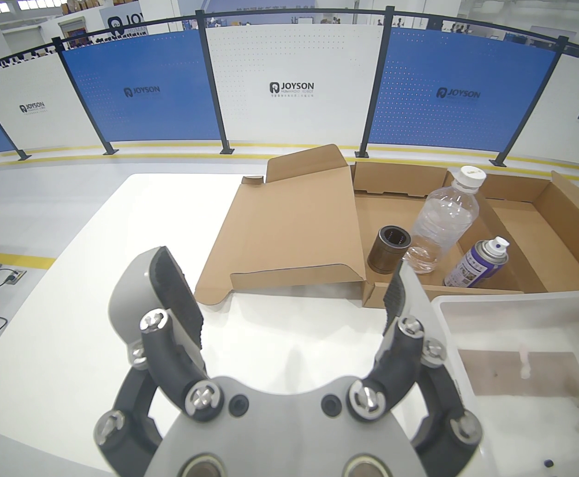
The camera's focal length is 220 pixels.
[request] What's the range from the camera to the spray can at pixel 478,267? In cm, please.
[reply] It's 29.6 cm away.
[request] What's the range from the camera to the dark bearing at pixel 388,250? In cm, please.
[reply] It's 33.8 cm away.
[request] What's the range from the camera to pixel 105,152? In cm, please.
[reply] It's 262.8 cm away.
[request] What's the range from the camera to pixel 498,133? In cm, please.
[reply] It's 213.7 cm away.
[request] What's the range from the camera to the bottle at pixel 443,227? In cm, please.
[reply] It's 30.3 cm away.
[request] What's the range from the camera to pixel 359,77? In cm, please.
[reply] It's 196.2 cm away.
